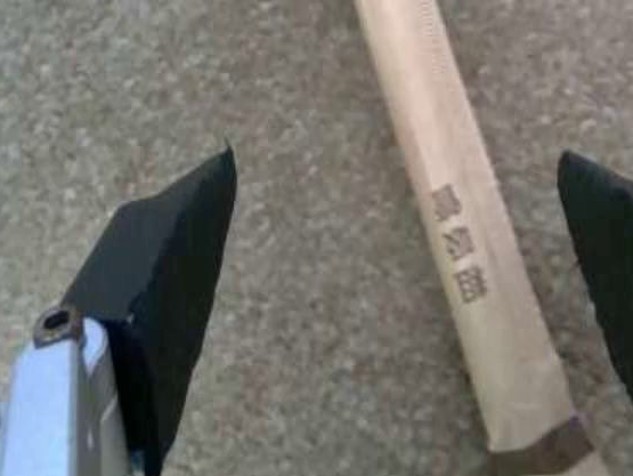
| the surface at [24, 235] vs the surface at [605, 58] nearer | the surface at [605, 58] |
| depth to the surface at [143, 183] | 14.3 cm |
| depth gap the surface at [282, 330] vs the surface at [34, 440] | 5.6 cm |
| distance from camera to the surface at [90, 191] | 14.6 cm |
